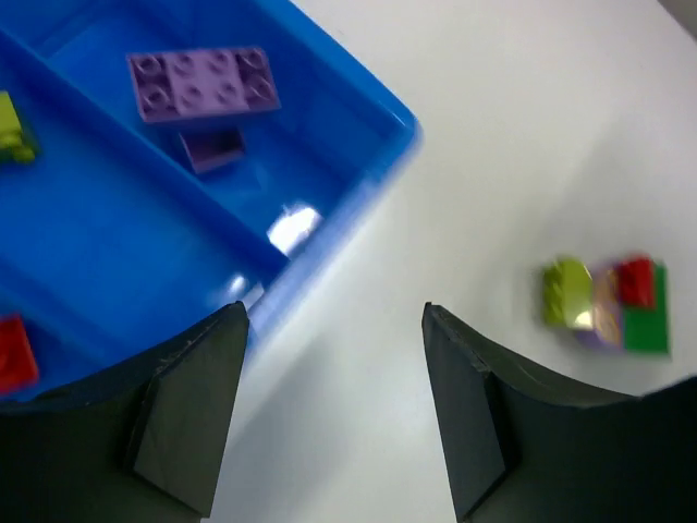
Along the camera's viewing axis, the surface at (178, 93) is 19.1 centimetres out.
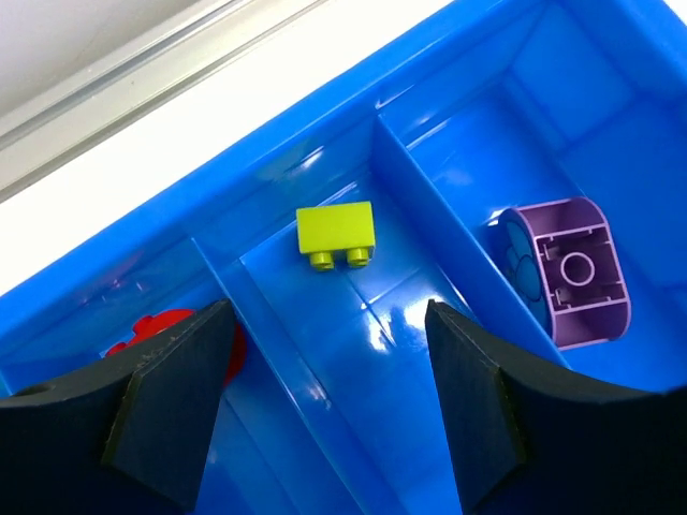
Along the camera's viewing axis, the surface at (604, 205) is 19.5 centimetres out.
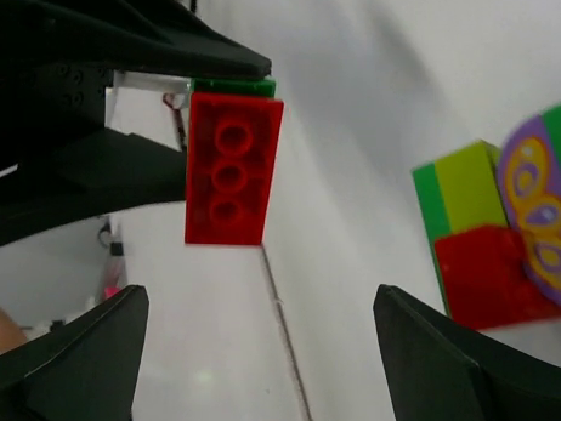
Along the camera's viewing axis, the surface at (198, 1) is 56.7 centimetres out.
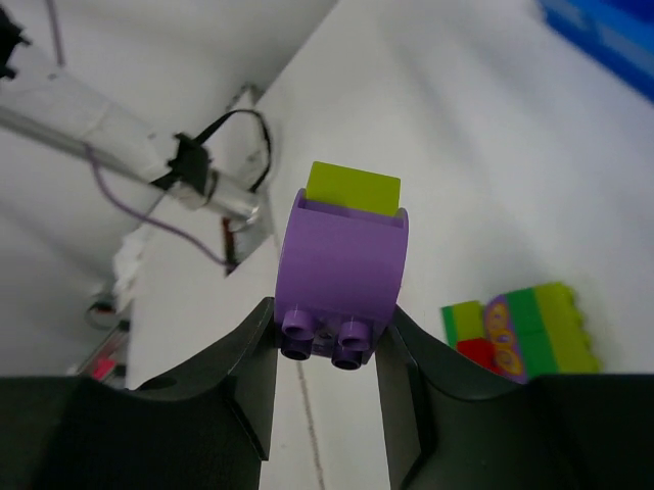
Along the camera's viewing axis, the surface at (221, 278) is 66.8 centimetres out.
